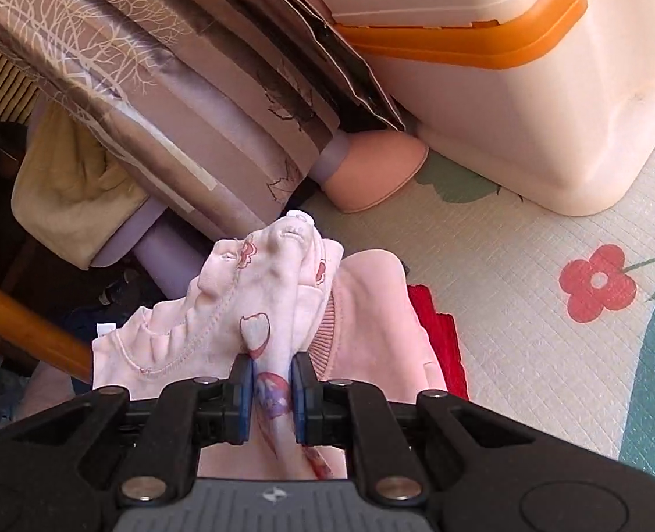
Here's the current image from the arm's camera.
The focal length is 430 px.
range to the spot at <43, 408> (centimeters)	56.6
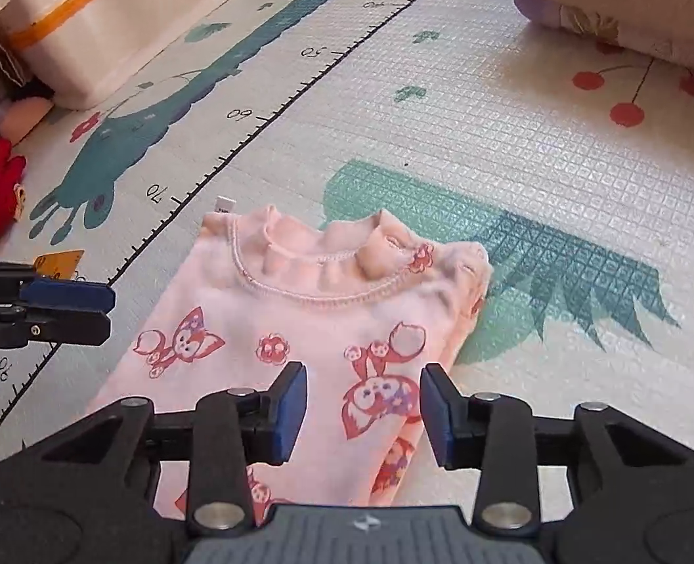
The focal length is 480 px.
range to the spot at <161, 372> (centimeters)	25.3
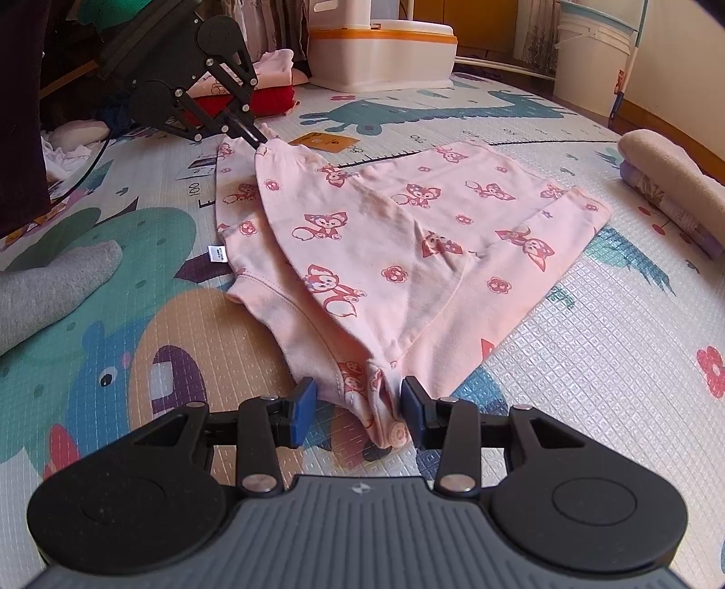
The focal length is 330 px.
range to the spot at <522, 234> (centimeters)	26.1
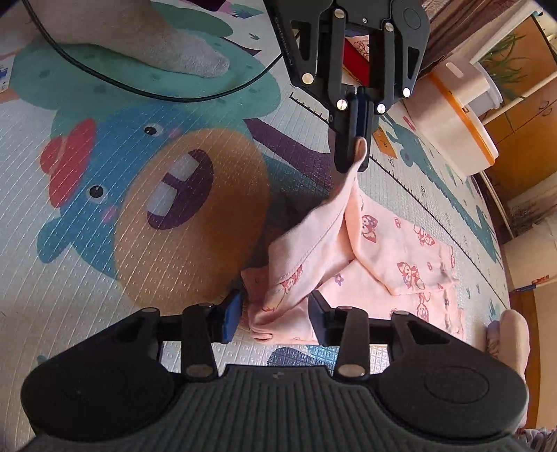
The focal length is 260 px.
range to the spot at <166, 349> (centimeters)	13.0
